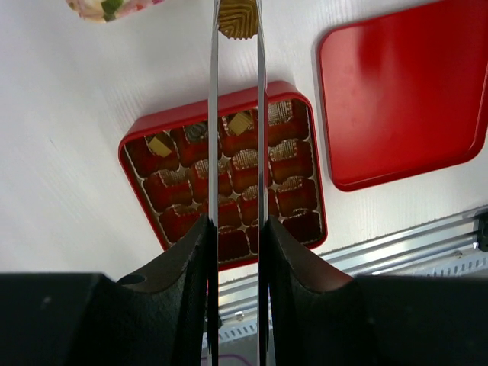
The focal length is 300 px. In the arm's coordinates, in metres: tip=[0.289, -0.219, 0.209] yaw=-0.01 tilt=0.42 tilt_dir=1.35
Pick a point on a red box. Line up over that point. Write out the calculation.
Red box: at (181, 125)
Where the gripper would land: (224, 128)
Offset right in the picture ≈ -0.038 m
Offset up in the picture ≈ 0.011 m
Picture right, in the arm's axes = (cos(yaw), sin(yaw)) = (cos(-0.01), sin(-0.01)) = (1.000, -0.010)
Picture up, in the arm's axes = (-sin(yaw), cos(yaw)) = (0.010, 1.000)
Move = offset right × picture right + offset up × picture up = -0.038 × (1.000, -0.010) + 0.011 × (0.010, 1.000) = (-0.038, 0.011) m
Target = tip + move = (0.289, -0.219) + (-0.038, 0.011) = (0.251, -0.208) m
Distance to move = √((-0.038)² + 0.011²) = 0.040 m
Lined up before the move (within 0.02 m)? 0.040 ≥ 0.02, so no
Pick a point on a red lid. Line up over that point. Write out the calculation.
Red lid: at (404, 74)
Where the gripper would land: (224, 128)
Offset right in the picture ≈ 0.193 m
Offset up in the picture ≈ 0.046 m
Picture right, in the arm's axes = (cos(yaw), sin(yaw)) = (cos(-0.01), sin(-0.01)) = (1.000, -0.010)
Picture up, in the arm's axes = (-sin(yaw), cos(yaw)) = (0.010, 1.000)
Move = offset right × picture right + offset up × picture up = 0.193 × (1.000, -0.010) + 0.046 × (0.010, 1.000) = (0.193, 0.044) m
Target = tip + move = (0.289, -0.219) + (0.193, 0.044) = (0.482, -0.175) m
Distance to move = √(0.193² + 0.044²) = 0.198 m
Lined up before the move (within 0.02 m)? 0.198 ≥ 0.02, so no
